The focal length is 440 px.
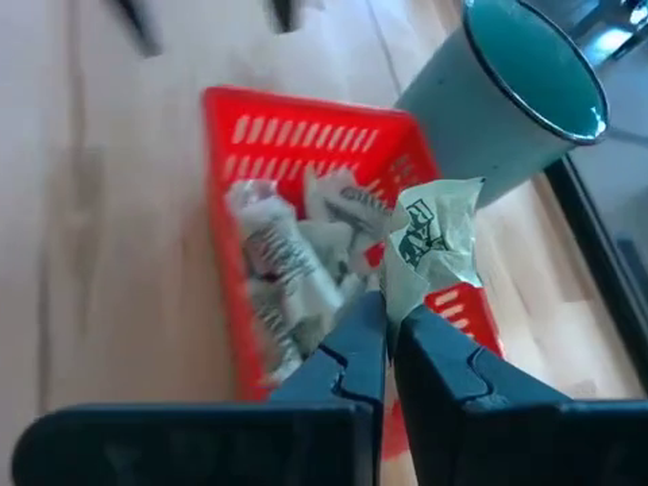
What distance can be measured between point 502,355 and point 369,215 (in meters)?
0.091

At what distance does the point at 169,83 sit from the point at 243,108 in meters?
0.077

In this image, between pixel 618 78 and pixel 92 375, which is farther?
pixel 618 78

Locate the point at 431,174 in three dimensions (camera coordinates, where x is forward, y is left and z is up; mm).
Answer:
(217, -54, 34)

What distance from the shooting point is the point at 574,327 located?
0.978 ft

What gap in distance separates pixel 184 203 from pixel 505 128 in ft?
0.549

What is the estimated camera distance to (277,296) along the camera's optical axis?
0.587 feet

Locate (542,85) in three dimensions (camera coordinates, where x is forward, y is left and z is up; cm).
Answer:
(27.4, -14.2, 10.2)

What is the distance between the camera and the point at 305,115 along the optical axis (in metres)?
0.205

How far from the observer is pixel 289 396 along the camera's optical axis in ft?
0.204

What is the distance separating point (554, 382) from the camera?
0.877ft

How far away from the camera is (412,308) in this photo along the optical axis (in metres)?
0.095

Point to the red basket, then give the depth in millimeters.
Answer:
(317, 257), 189 millimeters

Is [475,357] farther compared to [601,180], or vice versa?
[601,180]

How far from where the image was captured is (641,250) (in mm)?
2044

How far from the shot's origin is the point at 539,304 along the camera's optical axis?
0.293 meters

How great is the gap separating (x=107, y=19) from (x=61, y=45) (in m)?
0.032

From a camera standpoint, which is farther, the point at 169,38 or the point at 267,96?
the point at 169,38

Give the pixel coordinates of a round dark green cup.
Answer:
(520, 95)
